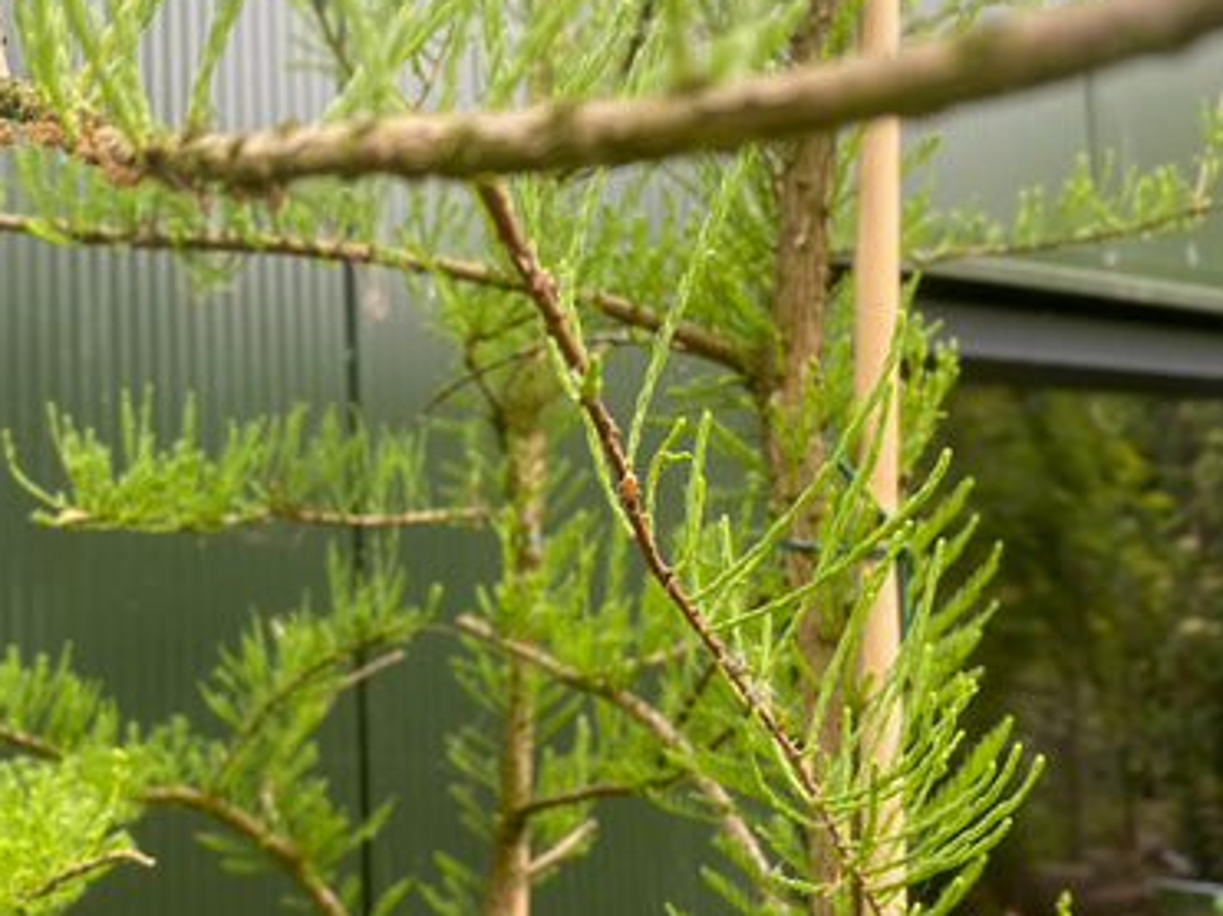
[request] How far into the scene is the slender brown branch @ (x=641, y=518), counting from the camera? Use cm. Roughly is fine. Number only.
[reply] 69
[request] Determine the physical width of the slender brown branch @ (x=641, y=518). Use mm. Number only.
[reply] 6
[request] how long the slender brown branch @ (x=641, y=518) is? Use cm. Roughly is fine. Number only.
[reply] 22
